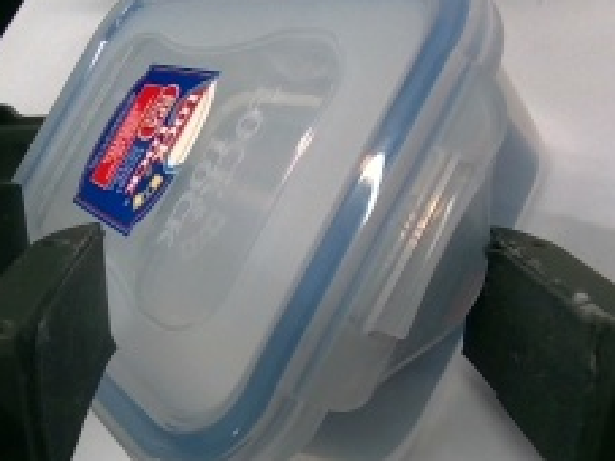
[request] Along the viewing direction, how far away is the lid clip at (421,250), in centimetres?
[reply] It's 8.4 centimetres away.
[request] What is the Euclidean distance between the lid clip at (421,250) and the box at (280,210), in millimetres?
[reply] Approximately 22 millimetres.
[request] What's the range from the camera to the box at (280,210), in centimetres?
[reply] Roughly 9.0 centimetres from the viewpoint.
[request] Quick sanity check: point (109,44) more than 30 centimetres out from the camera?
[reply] no
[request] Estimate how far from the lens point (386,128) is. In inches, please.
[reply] Roughly 3.3 inches.
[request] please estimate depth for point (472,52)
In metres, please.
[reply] Point (472,52) sits about 0.083 metres away.
